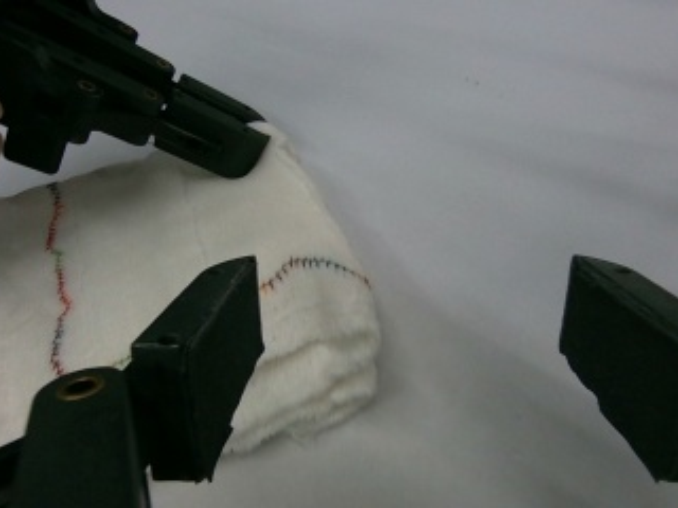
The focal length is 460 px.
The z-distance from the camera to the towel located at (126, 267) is 188 mm.
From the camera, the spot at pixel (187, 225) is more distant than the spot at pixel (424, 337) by 46 mm.
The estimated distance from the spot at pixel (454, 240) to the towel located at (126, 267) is 129 mm.
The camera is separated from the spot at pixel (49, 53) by 153 mm.
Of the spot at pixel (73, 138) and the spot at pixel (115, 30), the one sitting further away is the spot at pixel (115, 30).
